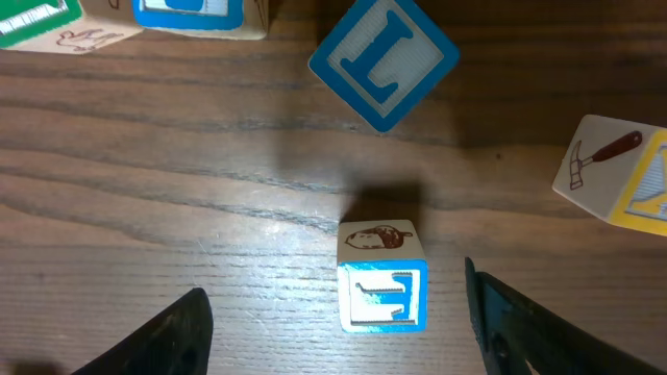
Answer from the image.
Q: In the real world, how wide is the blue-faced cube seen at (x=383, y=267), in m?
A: 0.030 metres
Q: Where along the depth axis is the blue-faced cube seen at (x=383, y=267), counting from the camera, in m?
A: 0.111 metres
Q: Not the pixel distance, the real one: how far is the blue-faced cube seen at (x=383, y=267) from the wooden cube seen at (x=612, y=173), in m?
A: 0.076 metres
